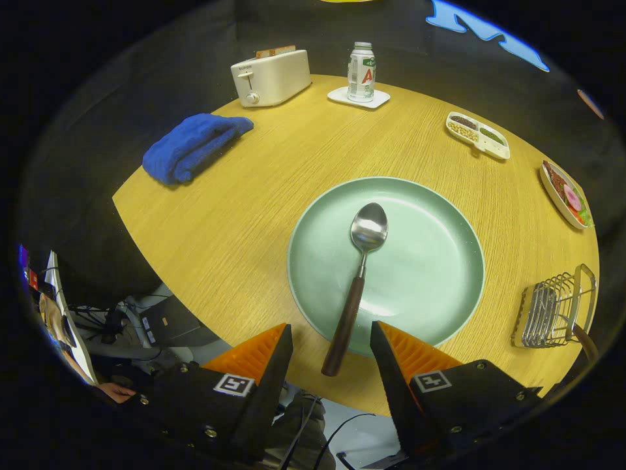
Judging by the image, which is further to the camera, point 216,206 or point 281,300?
point 216,206

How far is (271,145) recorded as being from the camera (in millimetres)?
344

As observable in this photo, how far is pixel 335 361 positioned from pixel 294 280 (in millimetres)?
93

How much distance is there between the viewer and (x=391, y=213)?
23.9 cm

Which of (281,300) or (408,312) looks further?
(281,300)

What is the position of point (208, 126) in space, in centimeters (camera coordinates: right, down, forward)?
(-18.9, -22.3, 30.0)

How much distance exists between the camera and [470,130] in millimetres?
313

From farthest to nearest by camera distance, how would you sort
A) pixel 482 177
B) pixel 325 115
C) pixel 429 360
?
1. pixel 325 115
2. pixel 482 177
3. pixel 429 360

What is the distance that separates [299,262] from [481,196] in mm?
289

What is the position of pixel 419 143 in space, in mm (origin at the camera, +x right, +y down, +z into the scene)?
(187, -192, 316)

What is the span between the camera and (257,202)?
0.279m

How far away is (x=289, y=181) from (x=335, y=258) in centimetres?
14.8

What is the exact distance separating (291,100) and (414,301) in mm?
570

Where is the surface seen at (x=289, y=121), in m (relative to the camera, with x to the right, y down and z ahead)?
(-0.053, -0.271, 0.387)

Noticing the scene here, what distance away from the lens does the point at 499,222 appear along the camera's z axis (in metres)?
0.220

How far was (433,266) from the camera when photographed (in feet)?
0.659

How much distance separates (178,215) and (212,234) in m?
0.091

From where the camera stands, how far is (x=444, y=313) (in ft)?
0.554

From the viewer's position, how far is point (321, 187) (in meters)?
0.279

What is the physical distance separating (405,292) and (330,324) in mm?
83

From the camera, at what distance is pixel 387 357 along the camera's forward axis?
95 millimetres

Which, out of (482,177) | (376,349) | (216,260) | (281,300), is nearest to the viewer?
(376,349)

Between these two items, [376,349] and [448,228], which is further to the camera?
[448,228]
